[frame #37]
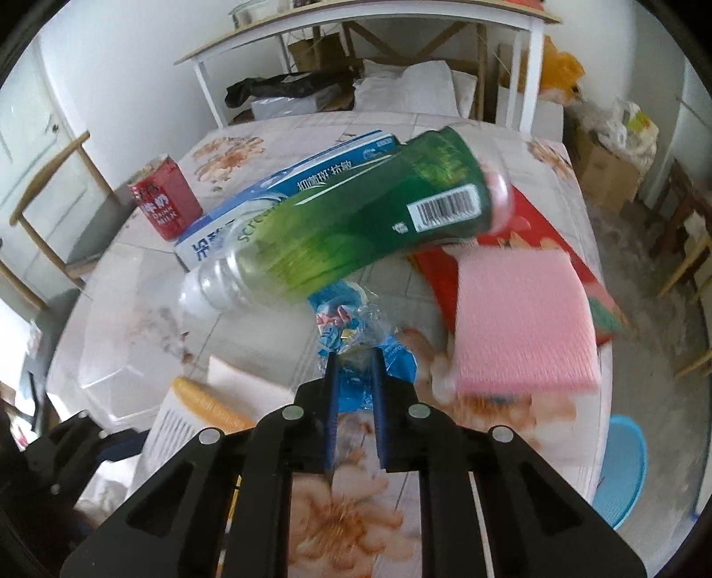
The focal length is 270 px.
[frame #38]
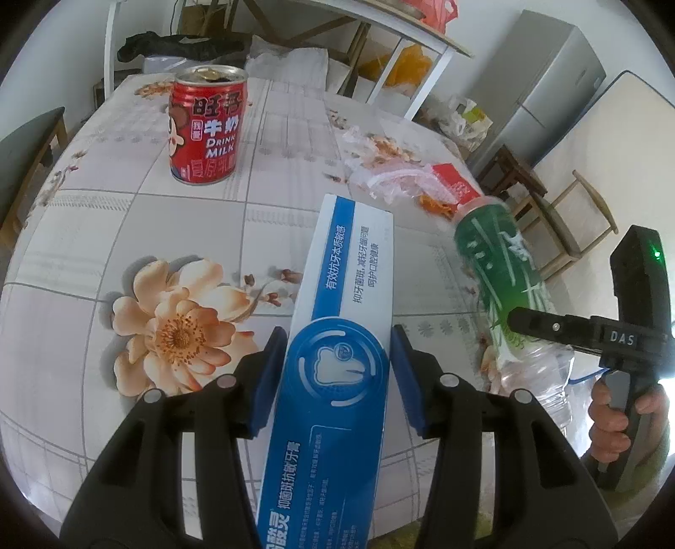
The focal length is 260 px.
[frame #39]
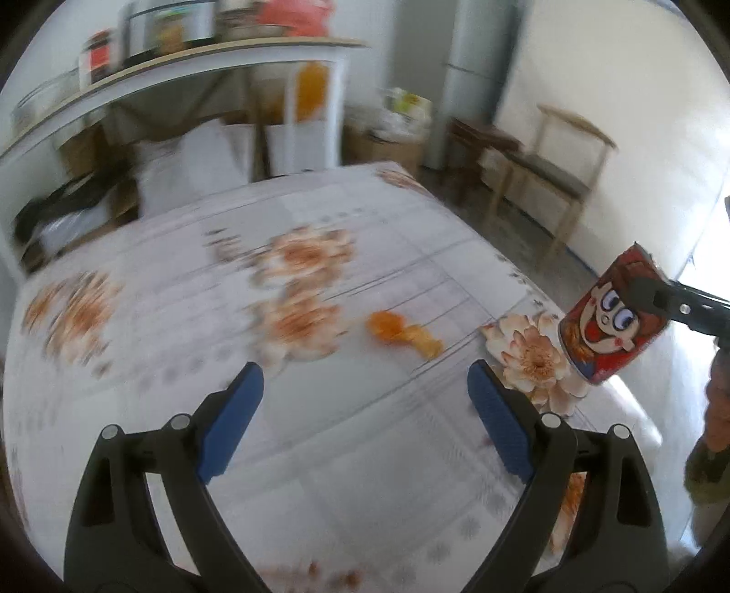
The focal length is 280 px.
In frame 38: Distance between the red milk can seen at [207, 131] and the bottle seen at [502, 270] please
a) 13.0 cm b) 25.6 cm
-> b) 25.6 cm
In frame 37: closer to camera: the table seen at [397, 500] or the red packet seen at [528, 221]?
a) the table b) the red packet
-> a) the table
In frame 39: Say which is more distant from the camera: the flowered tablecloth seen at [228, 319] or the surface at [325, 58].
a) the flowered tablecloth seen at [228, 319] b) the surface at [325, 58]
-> b) the surface at [325, 58]
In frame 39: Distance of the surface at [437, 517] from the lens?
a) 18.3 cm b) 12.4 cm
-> b) 12.4 cm
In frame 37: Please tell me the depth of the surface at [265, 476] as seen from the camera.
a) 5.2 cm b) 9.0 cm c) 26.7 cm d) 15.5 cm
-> a) 5.2 cm
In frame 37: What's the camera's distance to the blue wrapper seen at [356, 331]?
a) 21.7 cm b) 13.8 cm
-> b) 13.8 cm
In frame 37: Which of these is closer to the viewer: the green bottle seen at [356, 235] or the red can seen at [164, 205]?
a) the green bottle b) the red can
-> a) the green bottle
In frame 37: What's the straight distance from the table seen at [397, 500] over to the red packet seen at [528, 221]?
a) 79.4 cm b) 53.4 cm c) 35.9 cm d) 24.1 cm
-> d) 24.1 cm
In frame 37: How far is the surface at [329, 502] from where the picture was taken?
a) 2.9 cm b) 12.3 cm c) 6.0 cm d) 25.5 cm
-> b) 12.3 cm
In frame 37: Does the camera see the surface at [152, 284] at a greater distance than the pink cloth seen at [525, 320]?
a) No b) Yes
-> b) Yes
